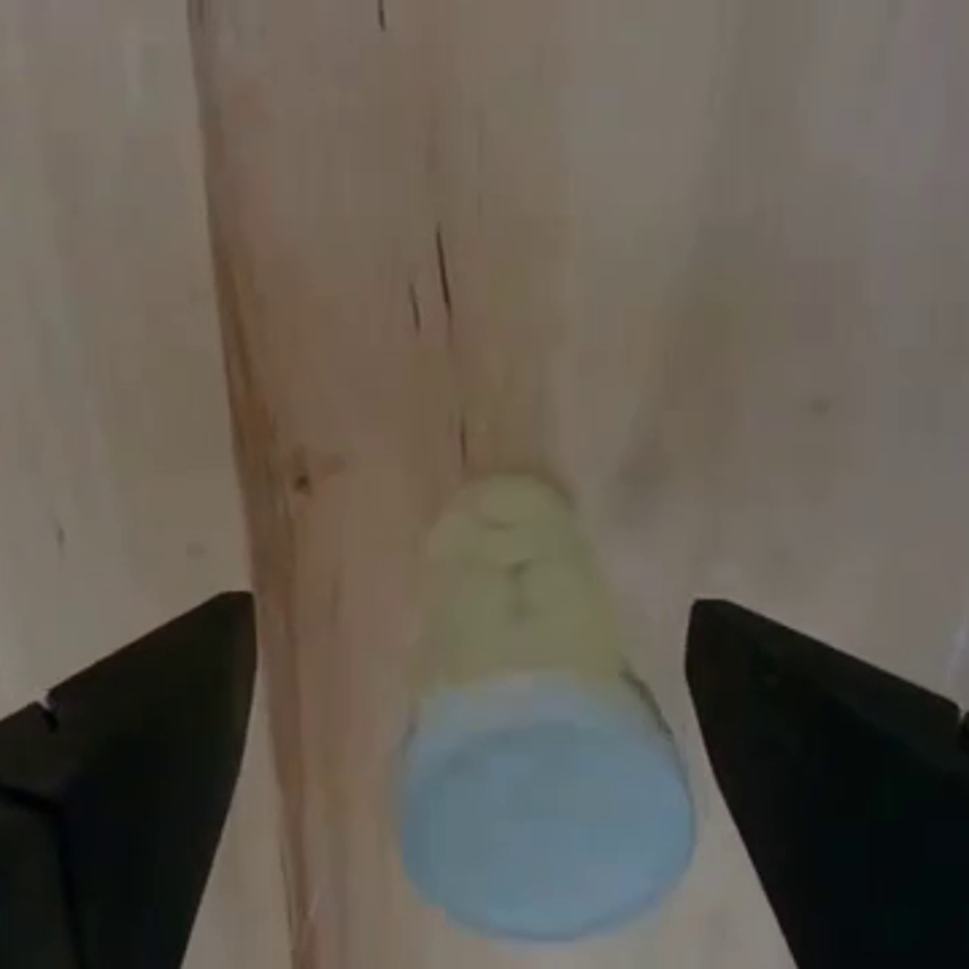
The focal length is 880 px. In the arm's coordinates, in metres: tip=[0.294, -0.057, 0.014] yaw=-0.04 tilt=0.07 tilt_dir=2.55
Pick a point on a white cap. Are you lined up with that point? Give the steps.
White cap: at (527, 730)
Spot straight below the gripper: (490, 646)
Error right in the image ≈ 0.002 m
Error up in the image ≈ 0.012 m (as if seen from straight overhead; perspective puts the point's pixel below the landing spot)
Image right, in the arm's axes = (cos(yaw), sin(yaw)) = (cos(-0.04), sin(-0.04)) = (0.999, -0.040)
Image up, in the arm's axes = (-sin(yaw), cos(yaw)) = (0.040, 0.999)
Move = error right · image right + error up · image up = 0.002 · (0.999, -0.040) + 0.012 · (0.040, 0.999) = (0.002, 0.012) m
Target = tip + move = (0.294, -0.057) + (0.002, 0.012) = (0.296, -0.045) m
Distance to move = √(0.002² + 0.012²) = 0.012 m
Lined up (within 0.02 m)? 0.012 < 0.02, so yes
